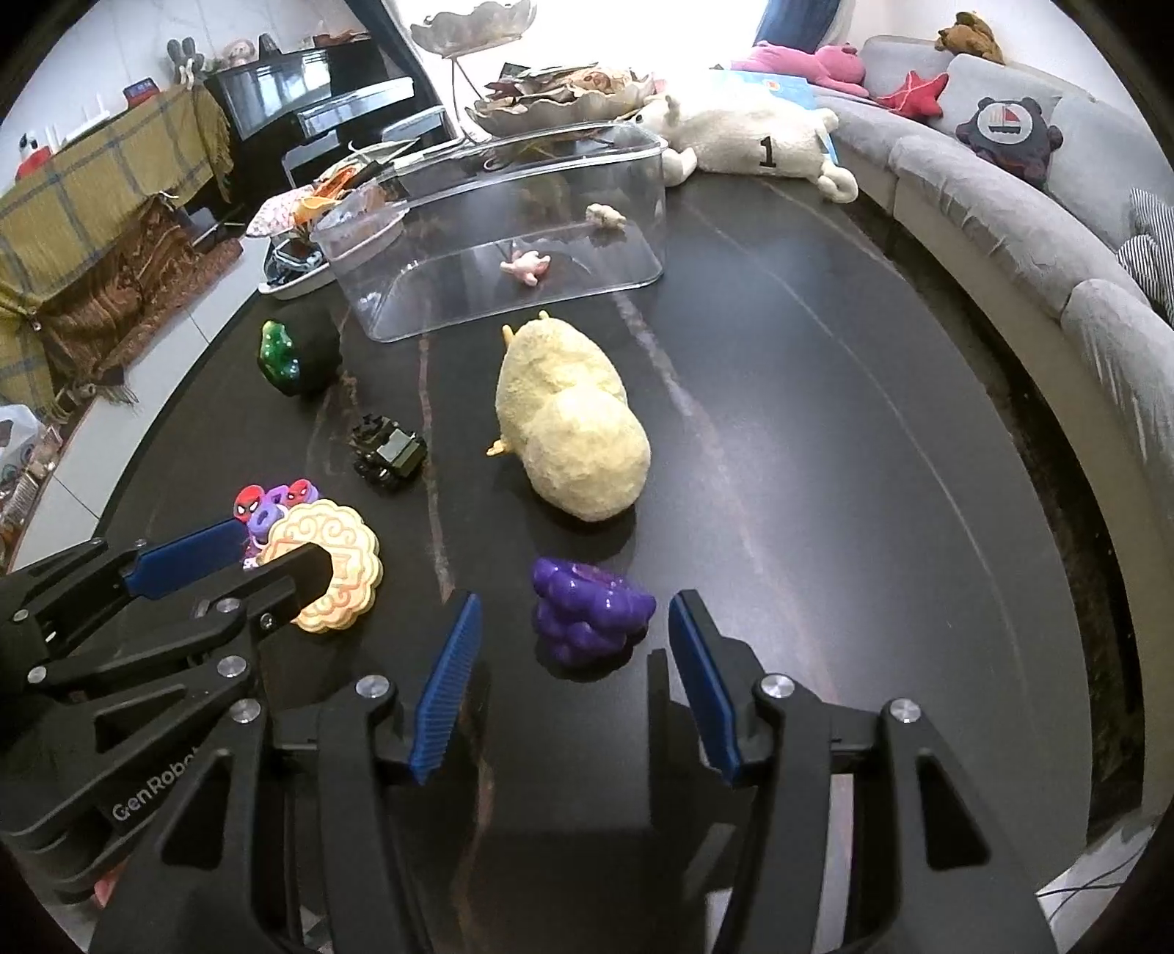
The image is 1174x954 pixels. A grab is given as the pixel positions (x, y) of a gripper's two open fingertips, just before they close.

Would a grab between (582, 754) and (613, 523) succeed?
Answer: No

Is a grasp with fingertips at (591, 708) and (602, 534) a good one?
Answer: No

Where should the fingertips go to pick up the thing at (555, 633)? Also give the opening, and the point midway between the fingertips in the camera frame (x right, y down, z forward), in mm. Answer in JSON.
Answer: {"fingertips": [[514, 647], [679, 588]], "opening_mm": 60, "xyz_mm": [8, 47, 146]}

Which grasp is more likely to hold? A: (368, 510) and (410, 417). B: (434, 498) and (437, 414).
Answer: A

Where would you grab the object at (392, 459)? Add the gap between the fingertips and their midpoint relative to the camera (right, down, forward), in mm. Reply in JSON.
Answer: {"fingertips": [[363, 497], [420, 421]], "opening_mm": 50, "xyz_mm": [-90, -10, 210]}

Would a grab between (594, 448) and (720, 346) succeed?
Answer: No

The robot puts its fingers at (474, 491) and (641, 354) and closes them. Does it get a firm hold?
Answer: Yes

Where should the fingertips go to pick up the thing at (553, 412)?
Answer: [[497, 473], [638, 374]]

